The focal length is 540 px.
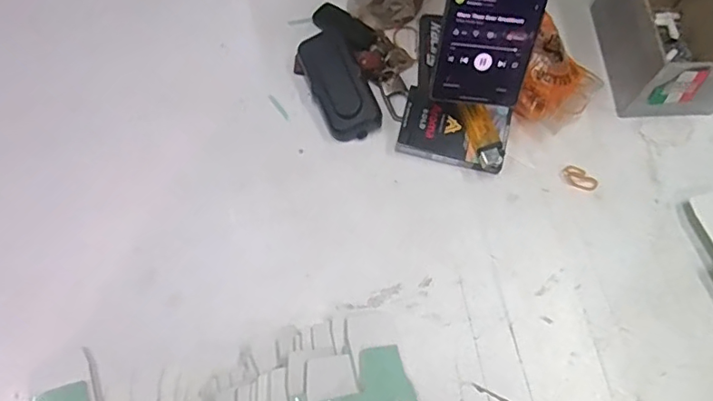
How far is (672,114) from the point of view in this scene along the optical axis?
527 millimetres

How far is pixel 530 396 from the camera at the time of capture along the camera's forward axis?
42.3 cm

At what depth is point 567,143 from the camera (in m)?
0.51

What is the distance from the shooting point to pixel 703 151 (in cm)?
51.5

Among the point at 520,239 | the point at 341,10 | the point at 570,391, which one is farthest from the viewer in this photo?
the point at 341,10

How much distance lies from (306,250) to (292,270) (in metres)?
0.02

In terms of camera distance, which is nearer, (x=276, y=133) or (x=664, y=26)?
(x=276, y=133)

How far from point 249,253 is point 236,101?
15.5cm

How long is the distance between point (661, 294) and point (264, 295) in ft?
1.10

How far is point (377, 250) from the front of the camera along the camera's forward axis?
46.7 cm

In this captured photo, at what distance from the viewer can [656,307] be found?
1.488 ft

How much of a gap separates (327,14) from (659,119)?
0.34 meters

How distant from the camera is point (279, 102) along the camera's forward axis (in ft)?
1.70

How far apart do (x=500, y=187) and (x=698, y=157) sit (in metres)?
0.20

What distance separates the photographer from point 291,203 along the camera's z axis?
48.4 cm

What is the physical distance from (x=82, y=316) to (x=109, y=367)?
5.5cm

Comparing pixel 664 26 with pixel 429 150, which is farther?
pixel 664 26

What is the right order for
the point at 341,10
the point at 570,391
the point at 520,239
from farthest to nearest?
the point at 341,10
the point at 520,239
the point at 570,391

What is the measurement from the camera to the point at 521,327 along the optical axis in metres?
0.45

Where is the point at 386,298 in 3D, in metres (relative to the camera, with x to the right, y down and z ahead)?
(0.025, 0.082, 0.450)

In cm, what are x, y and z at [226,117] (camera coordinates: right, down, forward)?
(-12.5, -8.0, 51.9)

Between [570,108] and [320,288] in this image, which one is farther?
[570,108]

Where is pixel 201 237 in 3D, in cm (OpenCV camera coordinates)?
(-13.6, 3.2, 47.6)
